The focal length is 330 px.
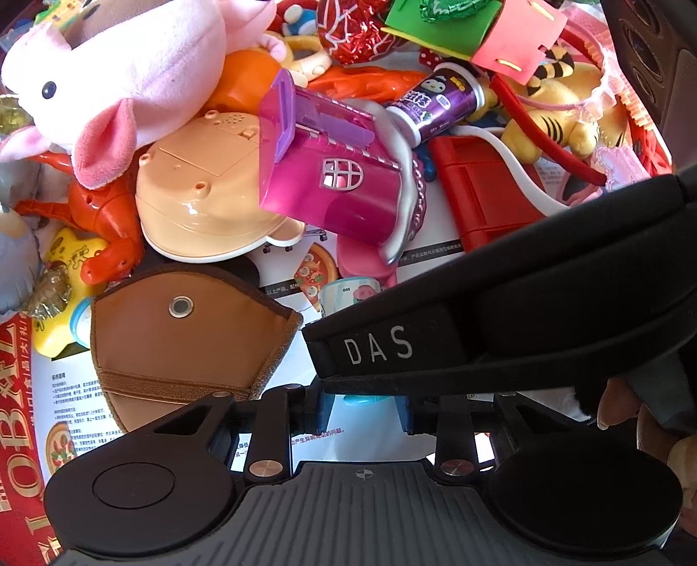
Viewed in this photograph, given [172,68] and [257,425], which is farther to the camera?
[172,68]

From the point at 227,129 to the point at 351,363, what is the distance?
17.1 centimetres

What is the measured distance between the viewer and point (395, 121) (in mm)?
208

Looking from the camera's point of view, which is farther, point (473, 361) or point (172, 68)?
point (172, 68)

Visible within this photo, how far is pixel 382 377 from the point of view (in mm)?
69

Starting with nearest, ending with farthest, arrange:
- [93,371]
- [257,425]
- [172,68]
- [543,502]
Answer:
[543,502], [257,425], [172,68], [93,371]

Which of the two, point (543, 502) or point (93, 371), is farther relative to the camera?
point (93, 371)

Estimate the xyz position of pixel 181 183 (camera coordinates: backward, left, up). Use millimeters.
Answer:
(-154, 101, 63)

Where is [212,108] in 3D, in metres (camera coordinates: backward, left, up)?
(-0.188, 0.107, 0.136)

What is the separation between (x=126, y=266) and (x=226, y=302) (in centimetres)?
8.3

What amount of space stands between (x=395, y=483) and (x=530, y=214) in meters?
0.210

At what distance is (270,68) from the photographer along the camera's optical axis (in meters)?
0.203

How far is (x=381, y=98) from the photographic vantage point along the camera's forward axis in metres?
0.252

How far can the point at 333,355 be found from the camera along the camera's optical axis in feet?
0.281

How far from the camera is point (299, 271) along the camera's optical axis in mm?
206

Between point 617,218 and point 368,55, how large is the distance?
300 mm

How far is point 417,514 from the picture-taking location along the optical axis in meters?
0.048

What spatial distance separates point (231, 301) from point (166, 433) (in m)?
0.109

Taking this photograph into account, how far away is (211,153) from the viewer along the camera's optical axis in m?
0.162

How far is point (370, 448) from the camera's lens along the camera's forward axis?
0.570 feet

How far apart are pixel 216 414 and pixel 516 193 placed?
0.228m

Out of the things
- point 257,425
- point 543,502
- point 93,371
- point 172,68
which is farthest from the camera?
point 93,371

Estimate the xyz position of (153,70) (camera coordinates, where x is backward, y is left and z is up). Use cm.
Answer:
(-11.2, 10.8, 11.8)
